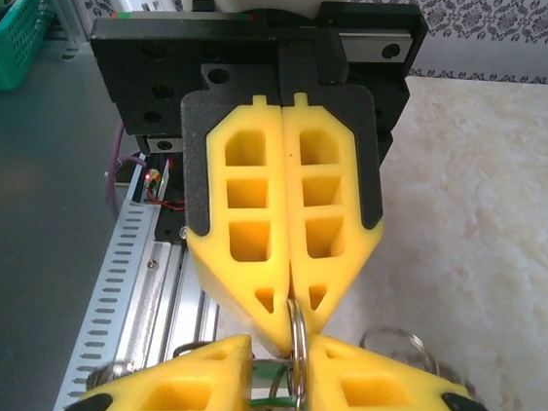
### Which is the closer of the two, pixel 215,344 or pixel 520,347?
Pixel 215,344

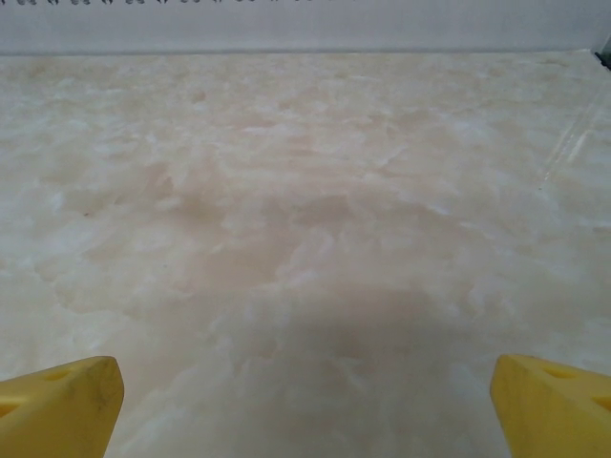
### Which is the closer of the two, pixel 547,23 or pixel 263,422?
Pixel 263,422

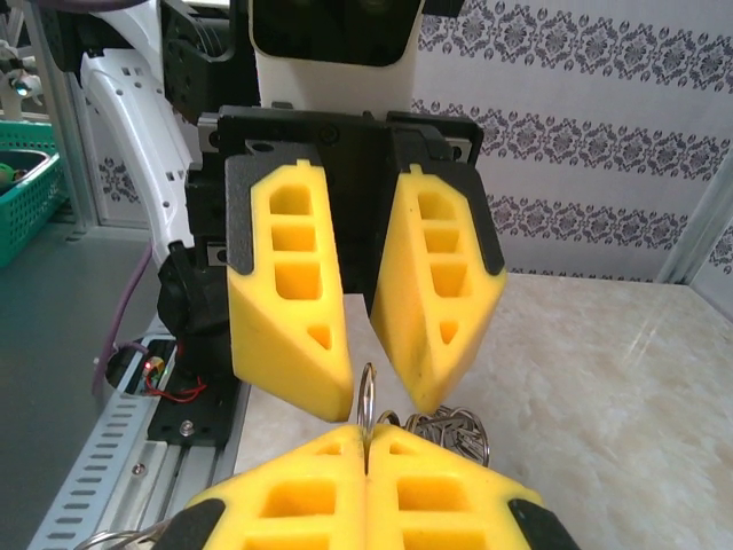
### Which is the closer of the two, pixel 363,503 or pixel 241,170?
Pixel 363,503

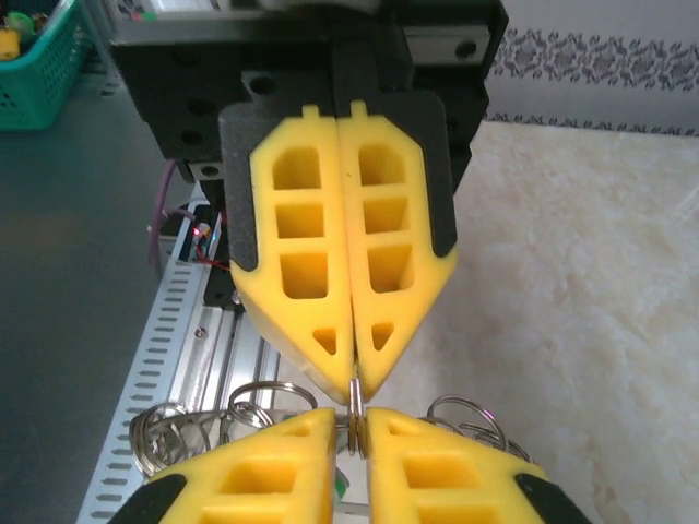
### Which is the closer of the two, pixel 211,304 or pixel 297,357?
Pixel 297,357

